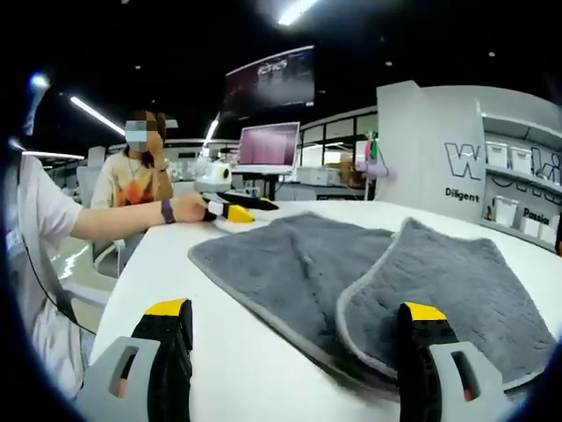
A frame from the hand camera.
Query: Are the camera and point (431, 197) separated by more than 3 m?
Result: no
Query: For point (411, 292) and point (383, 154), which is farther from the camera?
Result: point (383, 154)
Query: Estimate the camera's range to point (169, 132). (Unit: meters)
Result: 4.60 m
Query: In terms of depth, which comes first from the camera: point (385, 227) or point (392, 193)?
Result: point (385, 227)
